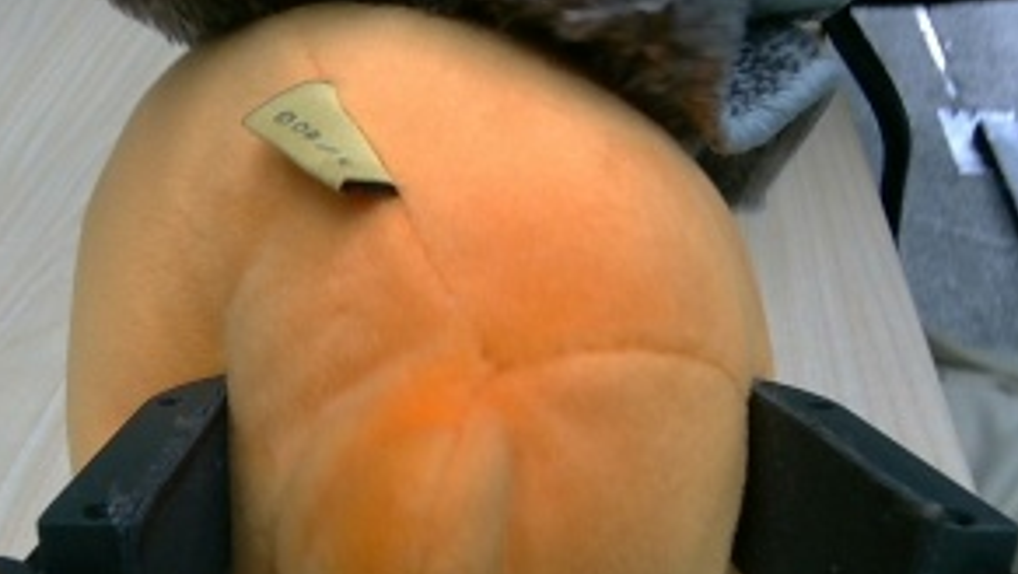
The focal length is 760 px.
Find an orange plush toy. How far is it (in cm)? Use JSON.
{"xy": [414, 236], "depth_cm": 7.6}
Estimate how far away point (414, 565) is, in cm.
7.0
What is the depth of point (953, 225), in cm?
113.8
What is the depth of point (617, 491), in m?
0.074
